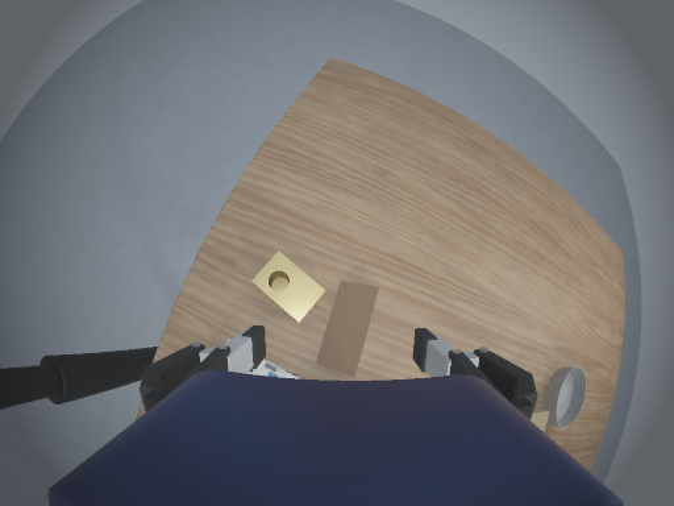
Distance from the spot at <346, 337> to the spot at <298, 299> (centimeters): 9.0
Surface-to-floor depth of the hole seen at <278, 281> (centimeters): 4.7
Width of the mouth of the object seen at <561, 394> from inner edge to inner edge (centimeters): 13.7
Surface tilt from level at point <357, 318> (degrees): 33
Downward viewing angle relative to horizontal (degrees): 72
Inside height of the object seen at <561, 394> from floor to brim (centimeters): 3.9
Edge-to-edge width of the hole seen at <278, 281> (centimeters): 2.6
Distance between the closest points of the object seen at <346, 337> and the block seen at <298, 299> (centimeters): 2.0
